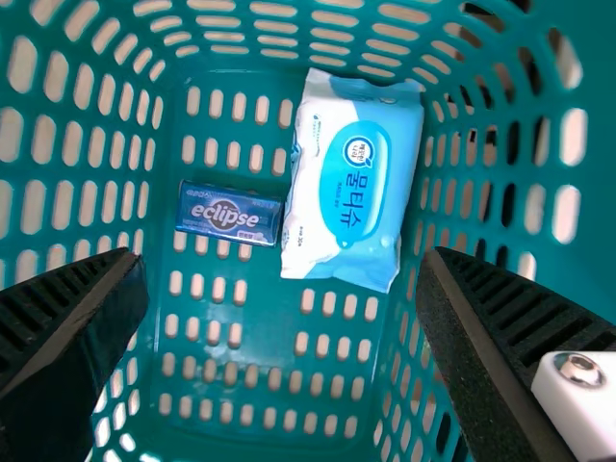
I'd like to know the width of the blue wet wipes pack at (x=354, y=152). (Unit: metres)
0.081 metres
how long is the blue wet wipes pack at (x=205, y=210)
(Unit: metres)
0.077 metres
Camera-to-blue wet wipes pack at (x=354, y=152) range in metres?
0.249 metres
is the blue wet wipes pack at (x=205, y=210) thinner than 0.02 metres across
no
